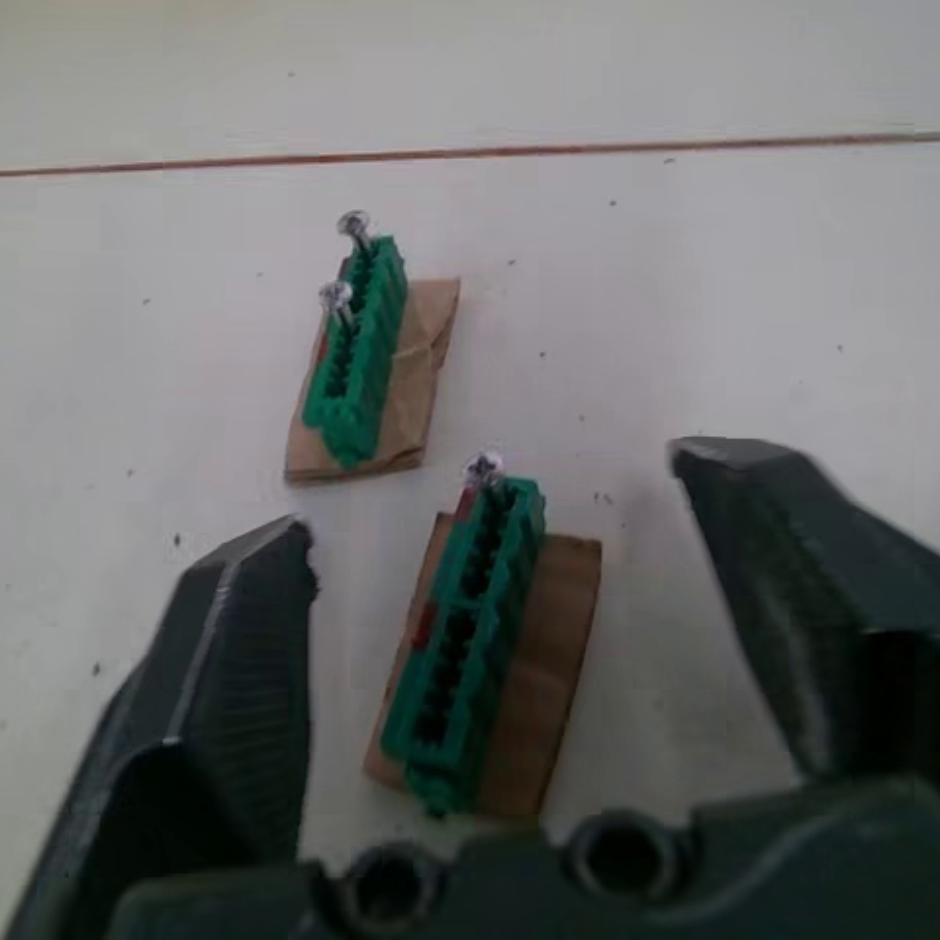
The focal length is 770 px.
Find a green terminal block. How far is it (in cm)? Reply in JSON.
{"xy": [445, 704], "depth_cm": 9.5}
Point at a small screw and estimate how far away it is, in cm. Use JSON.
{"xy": [355, 224], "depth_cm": 12.8}
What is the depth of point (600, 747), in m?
0.10
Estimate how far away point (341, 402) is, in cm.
12.1
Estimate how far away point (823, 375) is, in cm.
11.6
